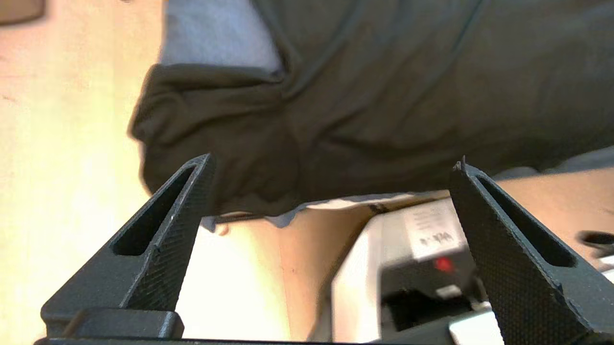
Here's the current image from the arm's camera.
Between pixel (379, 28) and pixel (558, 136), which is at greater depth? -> Pixel (558, 136).
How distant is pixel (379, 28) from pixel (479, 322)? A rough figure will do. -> 29cm.
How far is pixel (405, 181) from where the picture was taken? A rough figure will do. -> 39cm.
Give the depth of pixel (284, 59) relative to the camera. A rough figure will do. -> 29cm.
